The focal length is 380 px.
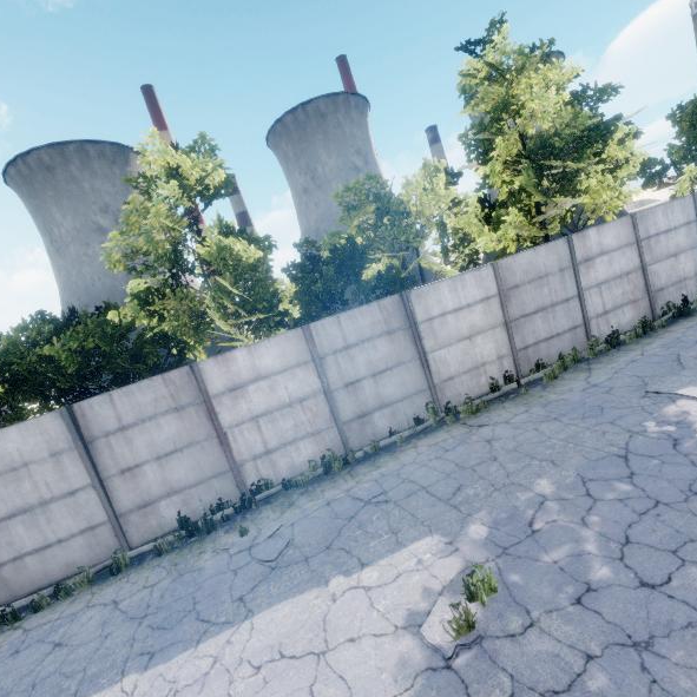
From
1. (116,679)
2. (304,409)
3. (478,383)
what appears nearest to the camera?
(116,679)

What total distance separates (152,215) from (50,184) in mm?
74643

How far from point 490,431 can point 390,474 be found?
263 centimetres

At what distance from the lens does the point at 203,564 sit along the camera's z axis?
289 inches

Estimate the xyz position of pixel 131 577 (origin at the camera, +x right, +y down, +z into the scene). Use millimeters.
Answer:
(-4527, 4782, 7732)

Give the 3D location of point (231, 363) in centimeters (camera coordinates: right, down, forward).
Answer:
(-295, 40, 949)

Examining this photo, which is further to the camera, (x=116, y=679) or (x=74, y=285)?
(x=74, y=285)

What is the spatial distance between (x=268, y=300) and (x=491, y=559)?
866cm

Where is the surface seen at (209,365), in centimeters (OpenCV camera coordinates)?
(-346, 42, 936)

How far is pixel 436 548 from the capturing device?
5705 millimetres

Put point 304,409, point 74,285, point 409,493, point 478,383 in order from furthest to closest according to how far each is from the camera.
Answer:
point 74,285, point 478,383, point 304,409, point 409,493

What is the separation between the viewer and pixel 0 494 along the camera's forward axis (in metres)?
8.15

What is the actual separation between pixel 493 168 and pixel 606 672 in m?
14.5

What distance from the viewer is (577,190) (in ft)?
42.4

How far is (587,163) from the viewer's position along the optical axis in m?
13.4

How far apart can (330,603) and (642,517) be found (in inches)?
175

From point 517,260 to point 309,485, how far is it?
8.77 meters

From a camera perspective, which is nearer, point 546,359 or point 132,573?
point 132,573

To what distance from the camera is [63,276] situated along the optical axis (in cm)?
6741

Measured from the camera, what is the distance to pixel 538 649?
3824 mm

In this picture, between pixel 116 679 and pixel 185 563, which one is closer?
pixel 116 679

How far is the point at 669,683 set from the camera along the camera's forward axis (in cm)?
321

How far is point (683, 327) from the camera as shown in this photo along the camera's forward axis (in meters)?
11.7
